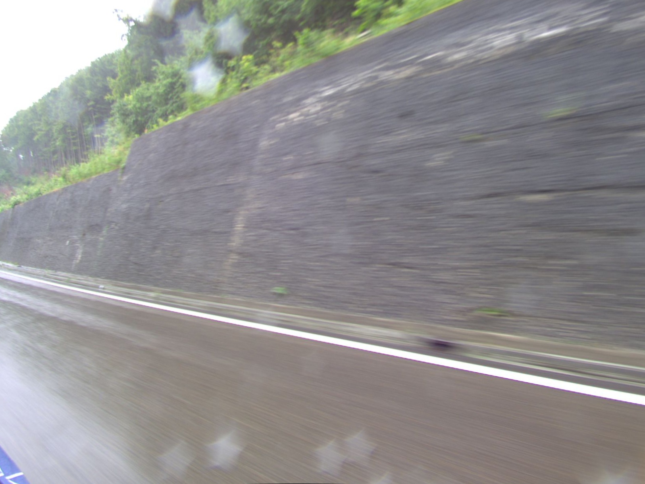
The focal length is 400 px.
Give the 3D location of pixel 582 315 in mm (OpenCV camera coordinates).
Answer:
(3520, 973, 5680)

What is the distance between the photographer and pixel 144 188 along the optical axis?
51.3ft

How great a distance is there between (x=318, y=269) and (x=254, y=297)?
198 centimetres

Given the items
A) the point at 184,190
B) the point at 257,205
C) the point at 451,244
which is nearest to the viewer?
the point at 451,244

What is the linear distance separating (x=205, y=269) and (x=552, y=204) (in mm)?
8652

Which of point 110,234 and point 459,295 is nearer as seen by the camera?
point 459,295

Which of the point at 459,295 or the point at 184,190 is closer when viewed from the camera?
the point at 459,295

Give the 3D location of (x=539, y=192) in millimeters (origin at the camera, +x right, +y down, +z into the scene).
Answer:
(3347, -733, 6409)

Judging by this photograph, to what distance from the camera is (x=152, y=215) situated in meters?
14.5

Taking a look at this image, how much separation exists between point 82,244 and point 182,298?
452 inches

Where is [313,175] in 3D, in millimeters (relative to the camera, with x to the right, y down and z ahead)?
(-231, -1539, 9530)

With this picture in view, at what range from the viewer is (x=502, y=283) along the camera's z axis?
6.42 metres

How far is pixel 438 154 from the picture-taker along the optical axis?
25.2 ft

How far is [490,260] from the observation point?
6543mm

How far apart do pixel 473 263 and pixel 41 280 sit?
708 inches

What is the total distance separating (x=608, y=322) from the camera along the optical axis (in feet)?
17.8

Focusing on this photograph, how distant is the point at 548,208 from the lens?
6211 millimetres

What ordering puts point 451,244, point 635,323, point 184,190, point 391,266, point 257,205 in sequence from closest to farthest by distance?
point 635,323 < point 451,244 < point 391,266 < point 257,205 < point 184,190

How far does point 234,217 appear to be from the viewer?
11.2 m

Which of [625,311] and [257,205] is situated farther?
[257,205]

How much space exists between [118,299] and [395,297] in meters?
8.12

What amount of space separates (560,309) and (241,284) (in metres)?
6.93

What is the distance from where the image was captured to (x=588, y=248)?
19.2ft
